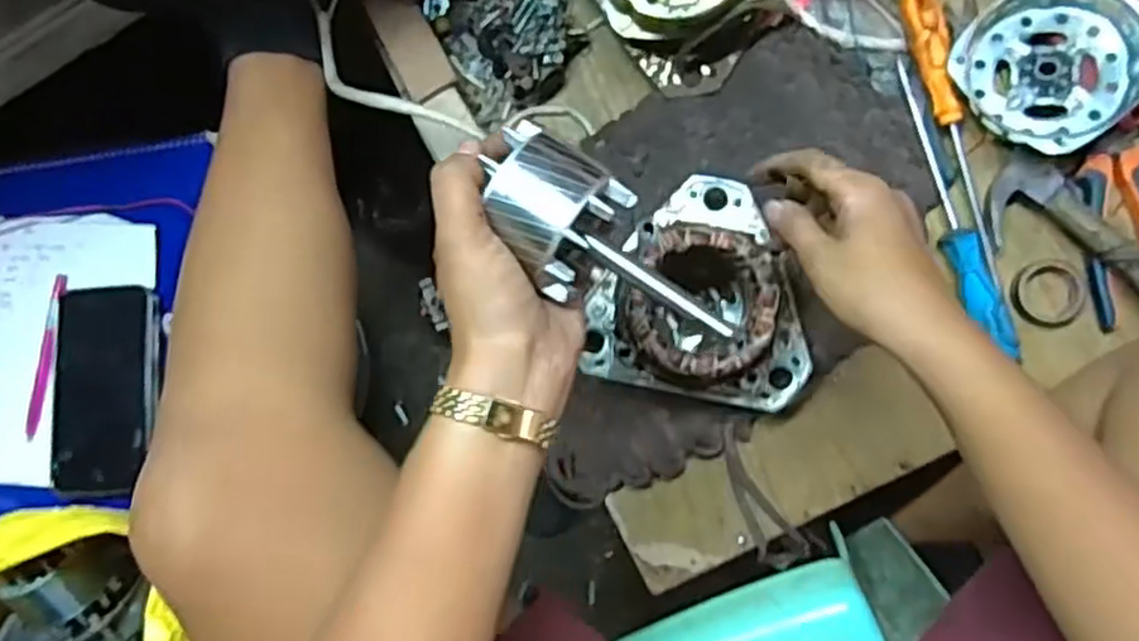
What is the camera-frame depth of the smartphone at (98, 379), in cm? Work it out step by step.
Edge pixels: (112, 287), (99, 496)
Physical size parallel to the image plane ≈ 16.6 cm
Size in the image = sqrt((112 - 99)^2 + (496 - 287)^2) = 209 px
Focal length ≈ 810 px
Depth = focal length * physical size / size in the image = 810 * 16.6 / 209 = 64.3 cm
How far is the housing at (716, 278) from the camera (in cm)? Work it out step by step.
Edge pixels: (700, 174), (700, 399)
Physical size parallel to the image plane ≈ 16.3 cm
Size in the image = 399 - 174 = 225 px
Depth = focal length * physical size / size in the image = 810 * 16.3 / 225 = 58.7 cm
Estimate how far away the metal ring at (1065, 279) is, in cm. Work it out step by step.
Edge pixels: (1009, 293), (1085, 293)
Physical size parallel to the image plane ≈ 5.6 cm
Size in the image = 1085 - 1009 = 76 px
Depth = focal length * physical size / size in the image = 810 * 5.6 / 76 = 59.7 cm
